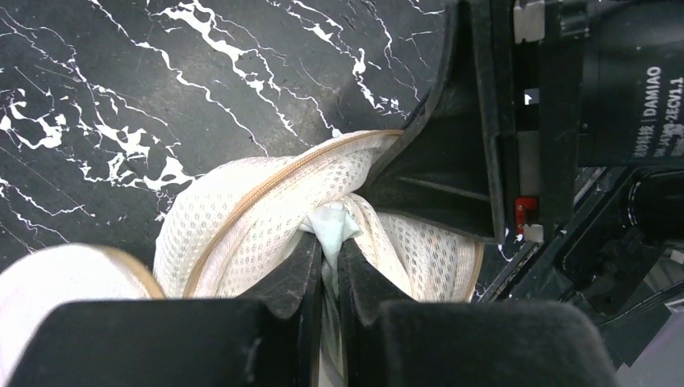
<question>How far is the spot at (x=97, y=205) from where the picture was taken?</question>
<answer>That's 23.9 cm.</answer>
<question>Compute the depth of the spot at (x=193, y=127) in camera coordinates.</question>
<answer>It's 25.1 cm away.</answer>
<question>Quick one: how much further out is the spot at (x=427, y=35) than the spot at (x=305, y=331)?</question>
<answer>That's about 21.4 cm.</answer>
